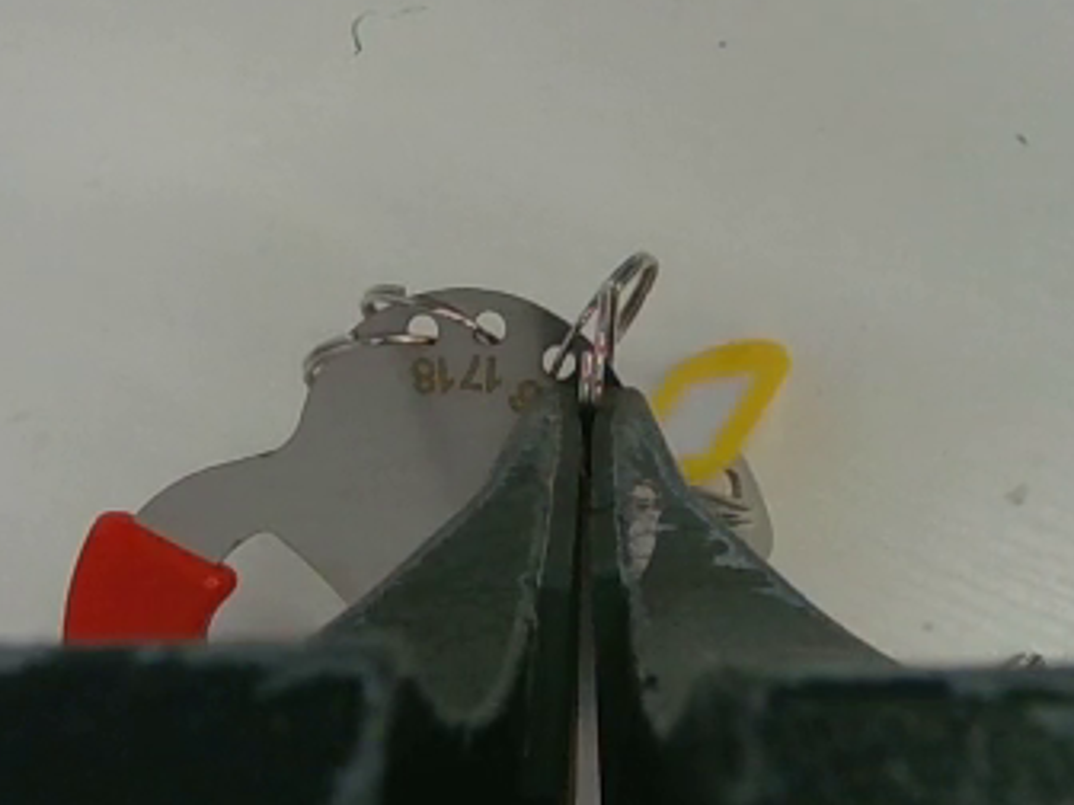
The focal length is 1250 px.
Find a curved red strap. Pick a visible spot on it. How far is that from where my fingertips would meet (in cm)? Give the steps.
Where the fingertips would meet: at (588, 414), depth ~ 14.9 cm
Curved red strap: at (145, 589), depth ~ 16.8 cm
Forward = object depth - fingertip depth = 16.8 - 14.9 = 1.9 cm
Right of the fingertips ~ -6.0 cm
Down from the fingertips ~ 2.6 cm
Total distance = sqrt(forward**2 + right**2 + down**2) = sqrt(1.9**2 + (-6.0)**2 + 2.6**2) = 6.8 cm
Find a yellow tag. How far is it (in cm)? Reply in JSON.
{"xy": [739, 359], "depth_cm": 22.3}
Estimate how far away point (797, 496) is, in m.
0.21
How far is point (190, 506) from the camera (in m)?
0.17
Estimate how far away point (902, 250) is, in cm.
23.0
